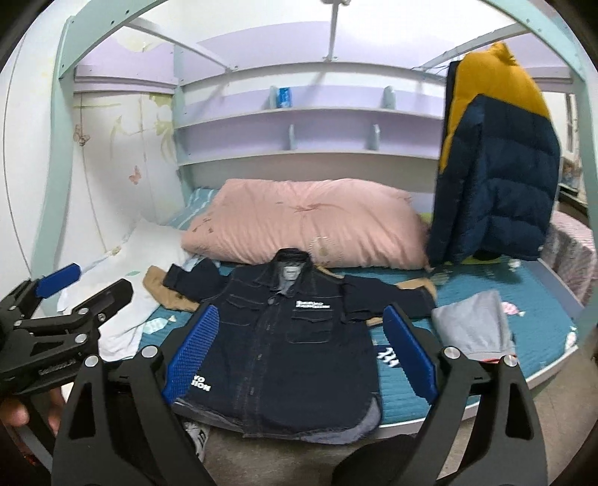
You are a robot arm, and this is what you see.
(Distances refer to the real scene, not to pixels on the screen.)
The distance from the point at x=316, y=118 to the point at x=385, y=415 is 51 in.
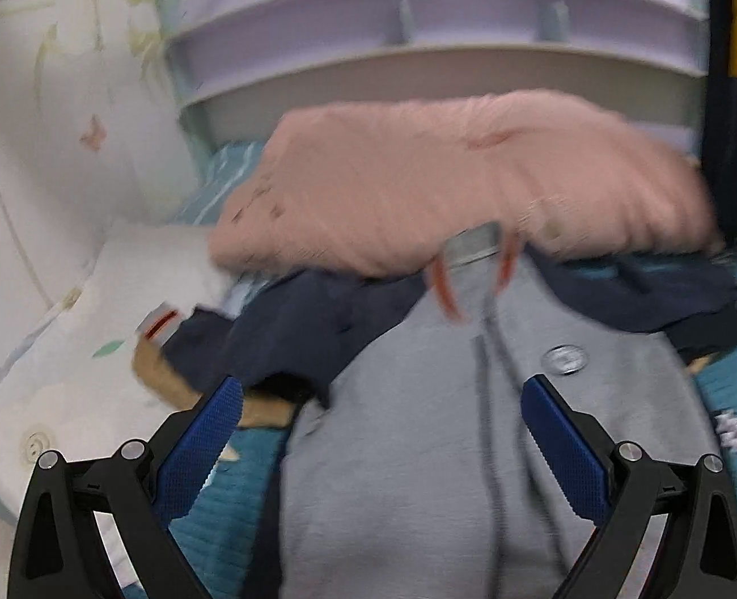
The distance from the point at x=408, y=235 to the point at x=492, y=201 is 5 in.
